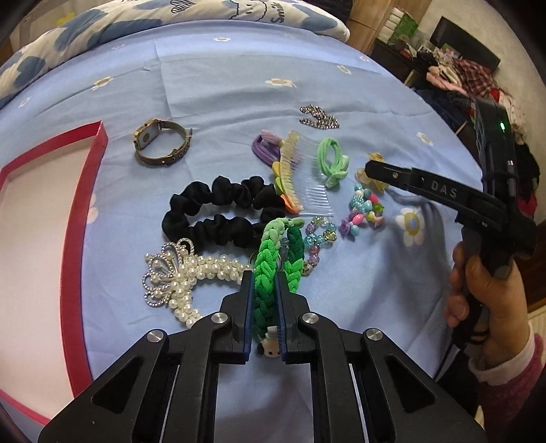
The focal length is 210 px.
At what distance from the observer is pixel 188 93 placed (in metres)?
0.24

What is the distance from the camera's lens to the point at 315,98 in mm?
297

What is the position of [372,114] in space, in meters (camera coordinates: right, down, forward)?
(0.205, -0.208, 0.320)

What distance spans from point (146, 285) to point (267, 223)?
98 mm

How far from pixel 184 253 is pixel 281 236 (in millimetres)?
66

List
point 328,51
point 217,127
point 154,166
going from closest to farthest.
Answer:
point 154,166 → point 217,127 → point 328,51

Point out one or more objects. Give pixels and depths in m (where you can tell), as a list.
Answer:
- pearl bracelet (177, 276)
- red tray (80, 211)
- small white animal charm (269, 344): 0.108 m
- black scrunchie (218, 211)
- blue sheet (222, 85): 0.262 m
- beaded ring (315, 238)

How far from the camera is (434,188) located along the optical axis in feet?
0.36

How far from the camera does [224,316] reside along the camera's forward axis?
7.9 centimetres

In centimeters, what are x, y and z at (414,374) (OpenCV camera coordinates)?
(4.9, 4.9, 4.2)

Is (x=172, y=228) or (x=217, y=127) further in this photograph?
(x=217, y=127)

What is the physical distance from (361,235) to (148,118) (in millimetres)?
268

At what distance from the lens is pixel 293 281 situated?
0.13 m

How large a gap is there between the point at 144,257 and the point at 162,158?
0.09m

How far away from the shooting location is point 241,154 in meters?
0.20

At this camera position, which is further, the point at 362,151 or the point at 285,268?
the point at 362,151

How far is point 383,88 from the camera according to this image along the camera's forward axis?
44.2 cm

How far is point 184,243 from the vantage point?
13.8cm
